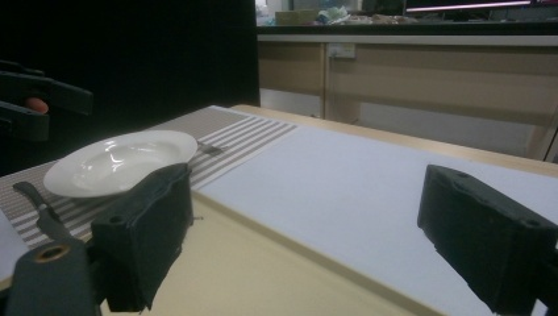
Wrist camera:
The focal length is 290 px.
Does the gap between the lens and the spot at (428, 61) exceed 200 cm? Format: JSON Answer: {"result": false}
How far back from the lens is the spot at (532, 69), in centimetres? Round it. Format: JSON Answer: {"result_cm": 105}
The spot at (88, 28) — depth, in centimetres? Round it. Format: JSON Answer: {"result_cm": 70}
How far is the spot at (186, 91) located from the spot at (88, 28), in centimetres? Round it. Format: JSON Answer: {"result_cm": 34}
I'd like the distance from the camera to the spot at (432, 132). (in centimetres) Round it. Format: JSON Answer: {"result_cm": 137}
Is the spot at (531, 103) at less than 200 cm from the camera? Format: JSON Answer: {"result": true}
